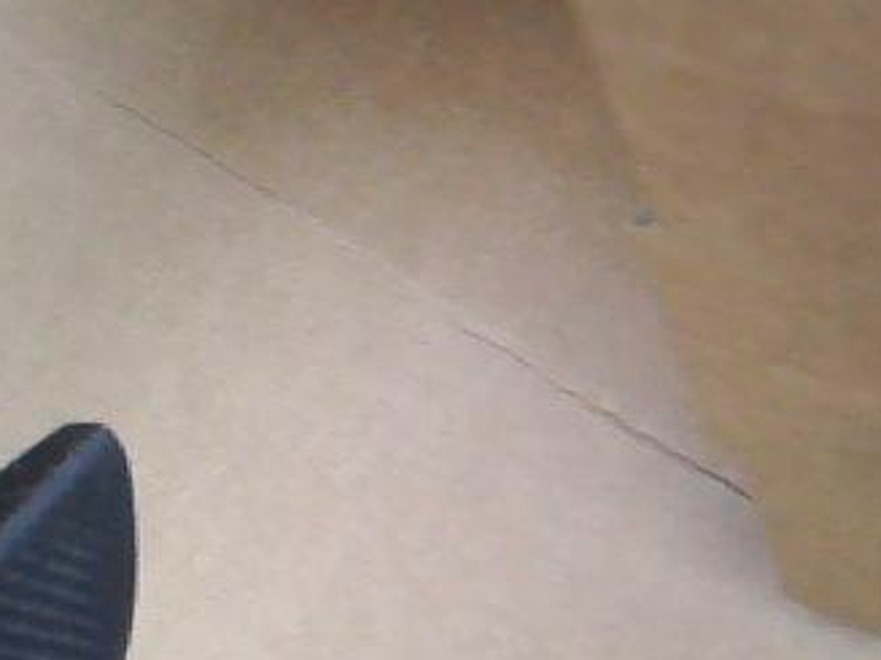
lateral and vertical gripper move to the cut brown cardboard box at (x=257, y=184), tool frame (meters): left 0.055, down 0.031
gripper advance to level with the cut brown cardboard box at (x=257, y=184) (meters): 0.165
